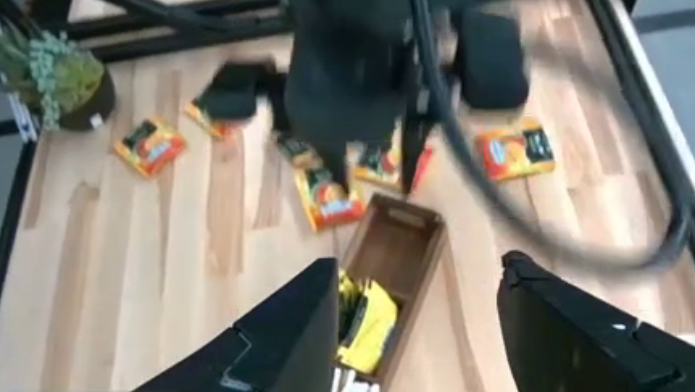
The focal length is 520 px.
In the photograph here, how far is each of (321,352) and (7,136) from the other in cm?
213.6

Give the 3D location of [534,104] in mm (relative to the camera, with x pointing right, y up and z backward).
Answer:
(220, 108, -605)

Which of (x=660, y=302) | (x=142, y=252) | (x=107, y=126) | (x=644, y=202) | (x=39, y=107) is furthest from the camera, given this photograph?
(x=107, y=126)

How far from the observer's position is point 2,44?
0.61 m

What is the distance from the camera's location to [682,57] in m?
1.62

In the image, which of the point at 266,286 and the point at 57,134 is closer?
the point at 266,286

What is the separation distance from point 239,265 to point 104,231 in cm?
17.2

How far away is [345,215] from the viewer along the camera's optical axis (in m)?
0.57

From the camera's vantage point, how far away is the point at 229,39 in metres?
0.72

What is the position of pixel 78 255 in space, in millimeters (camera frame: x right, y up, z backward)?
(-300, -67, -604)

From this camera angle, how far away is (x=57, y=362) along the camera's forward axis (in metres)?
0.55

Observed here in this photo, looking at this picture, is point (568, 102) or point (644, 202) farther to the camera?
point (568, 102)

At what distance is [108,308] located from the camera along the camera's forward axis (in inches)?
22.38

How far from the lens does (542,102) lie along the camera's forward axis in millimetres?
603

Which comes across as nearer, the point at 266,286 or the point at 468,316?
the point at 468,316

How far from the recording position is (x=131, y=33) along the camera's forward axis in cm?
74.7

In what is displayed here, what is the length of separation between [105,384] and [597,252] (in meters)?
0.51

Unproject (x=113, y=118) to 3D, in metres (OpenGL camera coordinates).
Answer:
(-0.300, 0.099, -0.692)

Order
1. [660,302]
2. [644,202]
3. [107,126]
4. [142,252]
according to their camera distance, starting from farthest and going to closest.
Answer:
[107,126]
[142,252]
[644,202]
[660,302]

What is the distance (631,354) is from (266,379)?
0.150 ft

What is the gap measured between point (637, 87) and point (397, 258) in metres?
0.34

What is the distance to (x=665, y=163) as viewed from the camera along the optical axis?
528mm

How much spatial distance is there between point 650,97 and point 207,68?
0.55m
